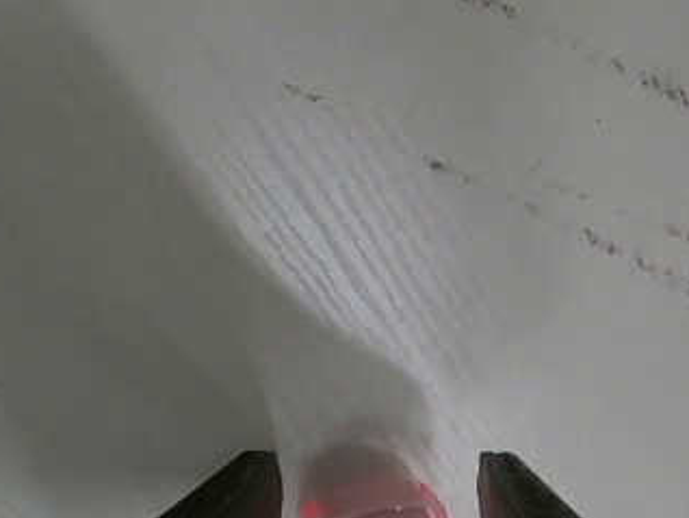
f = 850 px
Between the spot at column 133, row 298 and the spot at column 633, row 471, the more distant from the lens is the spot at column 633, row 471.
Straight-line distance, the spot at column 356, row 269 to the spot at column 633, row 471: 8.3 centimeters.
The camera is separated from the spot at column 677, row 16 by 15.9 centimeters.
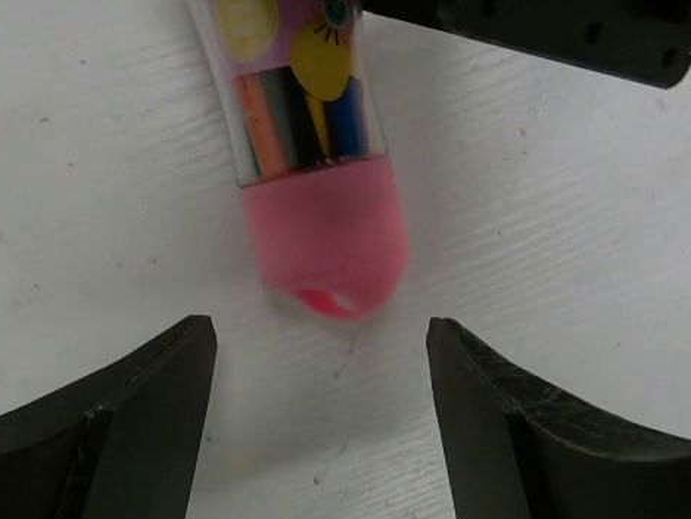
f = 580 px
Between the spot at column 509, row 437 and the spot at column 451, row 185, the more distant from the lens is the spot at column 451, row 185.
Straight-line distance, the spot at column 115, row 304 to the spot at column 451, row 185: 11.2 centimeters.
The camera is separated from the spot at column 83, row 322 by 17.3 centimeters.
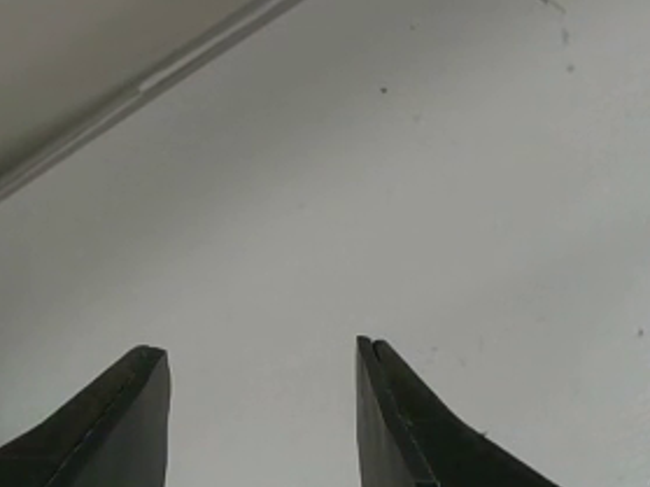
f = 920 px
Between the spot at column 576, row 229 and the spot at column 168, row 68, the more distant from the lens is the spot at column 168, row 68.
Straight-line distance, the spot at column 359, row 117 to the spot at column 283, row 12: 13.2 centimeters.
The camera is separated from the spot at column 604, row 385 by 41.1 centimeters.
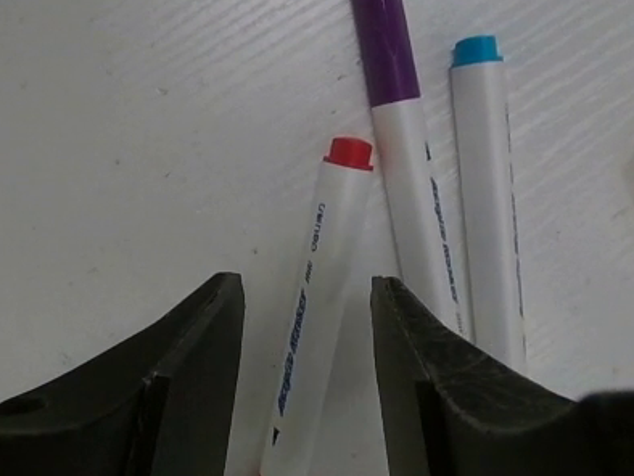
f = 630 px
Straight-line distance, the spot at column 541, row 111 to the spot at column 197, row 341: 10.9 centimeters.
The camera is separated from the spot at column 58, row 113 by 15.8 centimeters.
